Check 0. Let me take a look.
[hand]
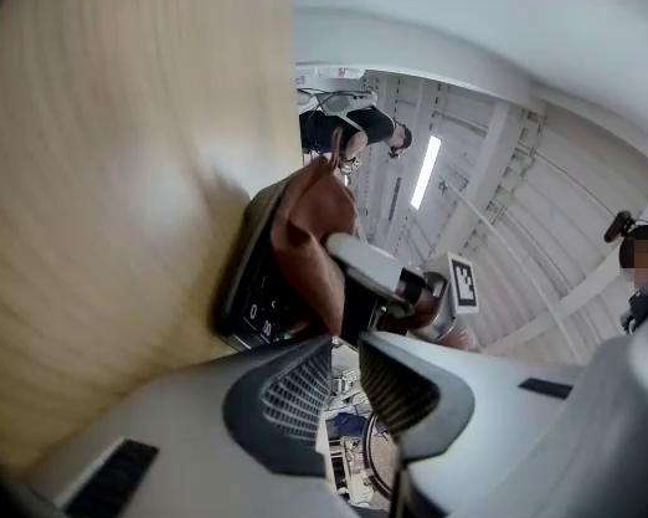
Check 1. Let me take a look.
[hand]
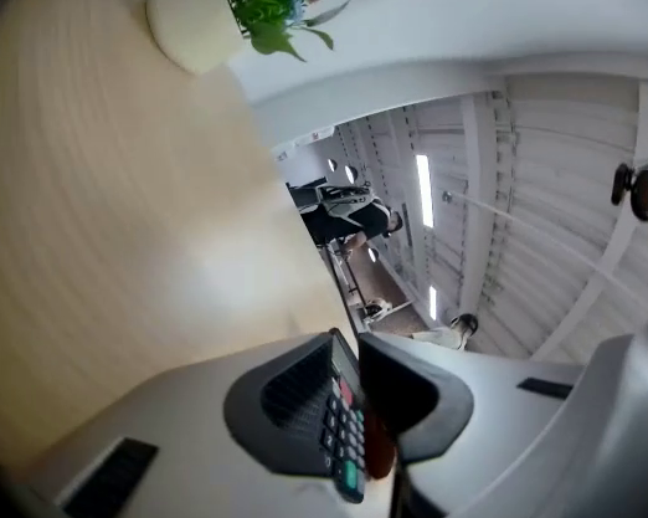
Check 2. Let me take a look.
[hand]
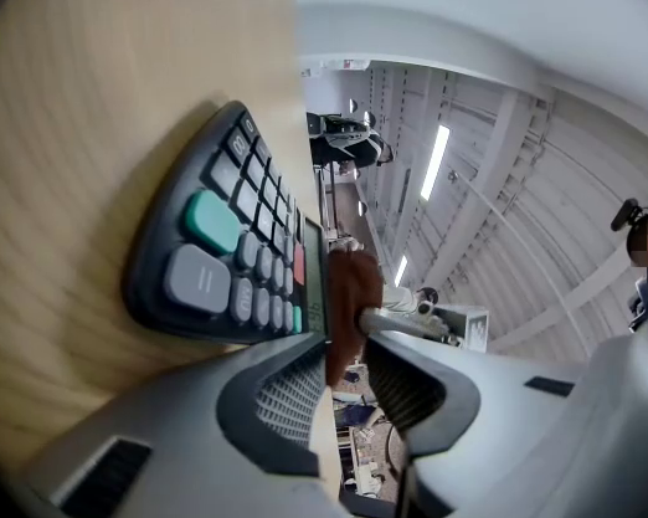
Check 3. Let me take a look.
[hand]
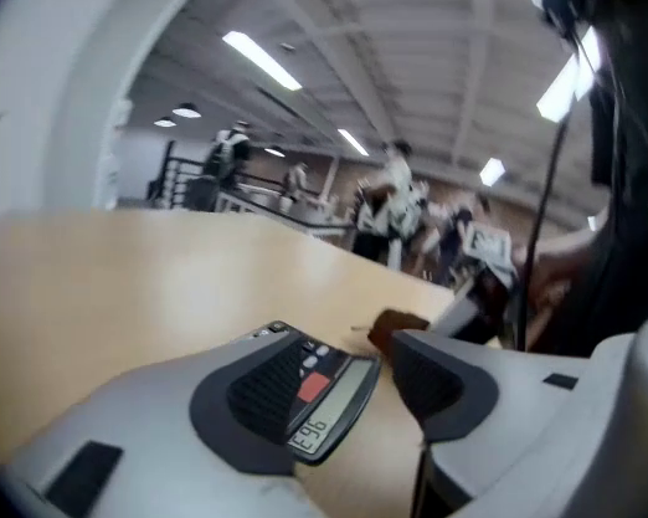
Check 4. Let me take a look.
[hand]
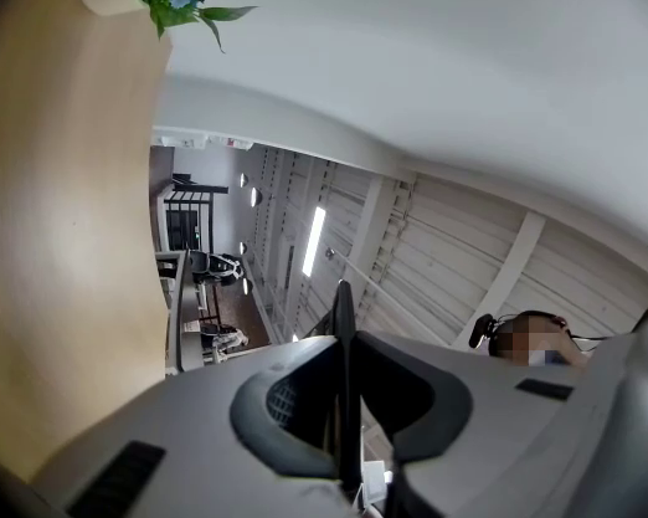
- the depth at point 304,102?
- 32.1 inches
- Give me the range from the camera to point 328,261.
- 141.3 inches
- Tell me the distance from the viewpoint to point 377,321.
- 106.1 inches
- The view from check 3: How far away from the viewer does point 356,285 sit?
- 18.3 inches
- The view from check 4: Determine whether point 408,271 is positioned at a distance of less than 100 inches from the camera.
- Yes
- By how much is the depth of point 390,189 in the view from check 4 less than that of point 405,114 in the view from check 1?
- 20.5 inches
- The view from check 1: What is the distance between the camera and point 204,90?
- 6.7 inches
